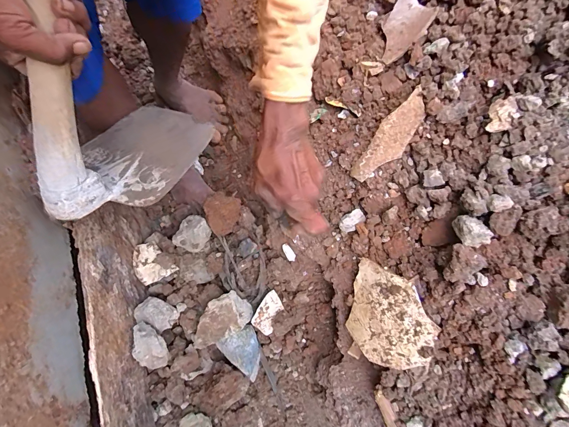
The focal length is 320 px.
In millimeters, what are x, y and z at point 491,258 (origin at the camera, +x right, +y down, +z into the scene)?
(247, 54, 382)

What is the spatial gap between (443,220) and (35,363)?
0.526m

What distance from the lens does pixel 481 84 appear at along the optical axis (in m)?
0.394

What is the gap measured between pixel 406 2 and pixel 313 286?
0.460 m

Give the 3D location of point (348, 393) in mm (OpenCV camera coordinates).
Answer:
(95, 267, 475)

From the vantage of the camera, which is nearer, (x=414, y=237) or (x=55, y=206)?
(x=55, y=206)

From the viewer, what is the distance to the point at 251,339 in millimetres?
609

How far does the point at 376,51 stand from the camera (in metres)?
0.457

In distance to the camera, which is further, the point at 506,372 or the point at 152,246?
the point at 152,246

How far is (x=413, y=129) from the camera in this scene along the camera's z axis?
0.421m

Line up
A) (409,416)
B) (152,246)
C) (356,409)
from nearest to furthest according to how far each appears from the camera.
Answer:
(409,416) < (356,409) < (152,246)

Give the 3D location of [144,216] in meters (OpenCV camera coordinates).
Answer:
(-0.312, 0.007, 0.714)

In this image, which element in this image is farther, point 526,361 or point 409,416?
point 409,416

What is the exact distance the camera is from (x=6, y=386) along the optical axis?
32.6 centimetres

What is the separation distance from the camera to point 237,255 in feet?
2.048

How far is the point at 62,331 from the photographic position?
0.431 metres

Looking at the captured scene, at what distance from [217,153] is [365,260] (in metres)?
0.484

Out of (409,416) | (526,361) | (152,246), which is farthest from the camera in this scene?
(152,246)

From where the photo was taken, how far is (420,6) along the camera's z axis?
0.424 m

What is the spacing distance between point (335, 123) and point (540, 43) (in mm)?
261

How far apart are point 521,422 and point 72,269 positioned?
60.7 centimetres

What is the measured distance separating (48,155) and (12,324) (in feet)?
0.634

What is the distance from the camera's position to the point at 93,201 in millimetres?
382
